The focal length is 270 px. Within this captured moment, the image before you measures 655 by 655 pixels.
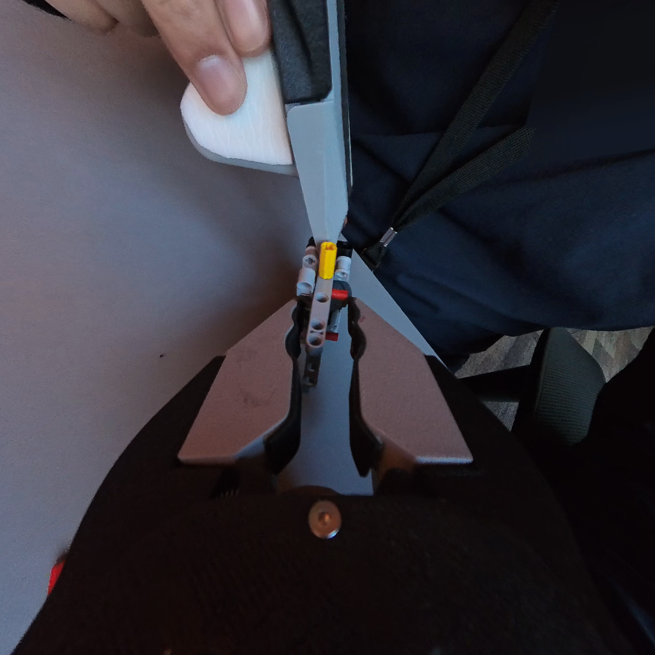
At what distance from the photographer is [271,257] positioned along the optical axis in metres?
0.192

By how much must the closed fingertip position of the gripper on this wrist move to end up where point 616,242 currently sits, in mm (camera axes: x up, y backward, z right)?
(34, -8, 169)

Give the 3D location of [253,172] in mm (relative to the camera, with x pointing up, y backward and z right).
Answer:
(122, -217, -59)

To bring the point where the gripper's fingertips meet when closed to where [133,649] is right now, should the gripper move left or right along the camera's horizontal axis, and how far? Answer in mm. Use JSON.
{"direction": "left", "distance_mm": 26}

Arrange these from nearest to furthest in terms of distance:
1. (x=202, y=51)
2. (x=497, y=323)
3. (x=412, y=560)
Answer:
(x=412, y=560)
(x=202, y=51)
(x=497, y=323)

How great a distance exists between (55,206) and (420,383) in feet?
0.658

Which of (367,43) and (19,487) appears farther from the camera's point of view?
(367,43)

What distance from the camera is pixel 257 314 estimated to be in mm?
170

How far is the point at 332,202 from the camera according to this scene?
11.2cm

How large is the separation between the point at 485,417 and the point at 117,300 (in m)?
0.168

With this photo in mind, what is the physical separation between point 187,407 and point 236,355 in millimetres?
24

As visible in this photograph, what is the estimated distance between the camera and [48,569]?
96 mm

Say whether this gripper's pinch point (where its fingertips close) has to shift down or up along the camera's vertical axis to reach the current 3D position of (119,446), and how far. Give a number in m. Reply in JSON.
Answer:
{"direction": "down", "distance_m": 0.066}

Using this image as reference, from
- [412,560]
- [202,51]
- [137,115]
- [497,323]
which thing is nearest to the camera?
[412,560]

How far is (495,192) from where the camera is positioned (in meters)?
0.184

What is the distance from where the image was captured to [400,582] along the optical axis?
4.3 centimetres

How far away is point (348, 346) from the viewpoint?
18.8 cm

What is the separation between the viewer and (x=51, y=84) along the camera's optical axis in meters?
0.173

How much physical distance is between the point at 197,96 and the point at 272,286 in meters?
0.102

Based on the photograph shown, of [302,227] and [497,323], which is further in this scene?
[497,323]

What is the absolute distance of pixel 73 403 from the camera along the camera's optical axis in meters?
0.117

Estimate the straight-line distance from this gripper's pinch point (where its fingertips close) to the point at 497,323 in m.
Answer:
0.184

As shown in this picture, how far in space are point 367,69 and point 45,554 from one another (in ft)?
1.066

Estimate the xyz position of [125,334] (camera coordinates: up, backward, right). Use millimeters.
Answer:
(-3, -136, -100)

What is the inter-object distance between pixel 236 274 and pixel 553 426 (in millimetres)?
310

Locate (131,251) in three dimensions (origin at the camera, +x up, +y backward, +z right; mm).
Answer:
(42, -153, -109)

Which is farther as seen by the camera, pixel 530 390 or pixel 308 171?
pixel 530 390
